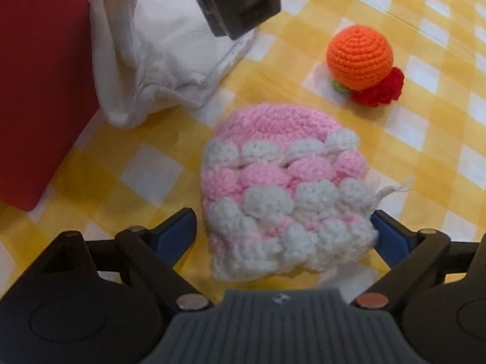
| the orange ball at pixel (359, 54) grasp width | 39 millimeters |
| farthest of the orange ball at pixel (359, 54) and the yellow checked cloth at pixel (482, 128) | the yellow checked cloth |
| the white cloth bag at pixel (184, 63) range from camera | 182 millimeters |
